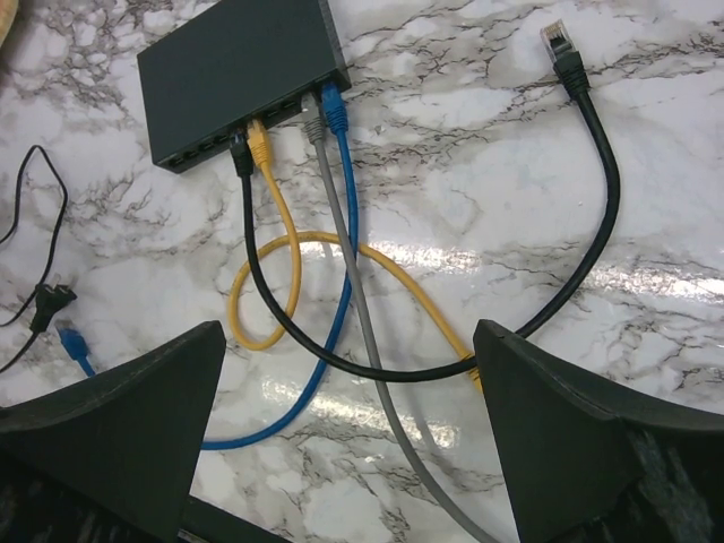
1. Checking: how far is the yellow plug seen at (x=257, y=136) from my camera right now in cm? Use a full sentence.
The yellow plug seen at (x=257, y=136) has a depth from the camera of 30.6cm.
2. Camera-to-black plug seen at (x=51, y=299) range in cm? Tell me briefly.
The black plug seen at (x=51, y=299) sits 36.7cm from the camera.
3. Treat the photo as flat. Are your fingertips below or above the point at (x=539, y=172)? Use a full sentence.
In the photo, the fingertips are below the point at (x=539, y=172).
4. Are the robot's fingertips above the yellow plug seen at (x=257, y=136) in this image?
No.
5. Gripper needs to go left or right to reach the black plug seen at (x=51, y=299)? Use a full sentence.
Horizontally, the black plug seen at (x=51, y=299) is offset from the gripper to the left.
